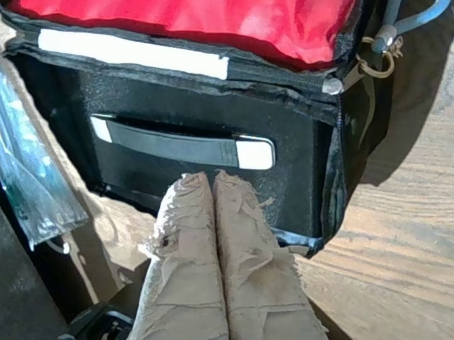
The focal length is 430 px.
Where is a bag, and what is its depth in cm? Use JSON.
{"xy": [164, 101], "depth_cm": 33.8}
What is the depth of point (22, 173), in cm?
79.4
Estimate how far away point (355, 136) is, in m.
0.264
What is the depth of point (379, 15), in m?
0.276
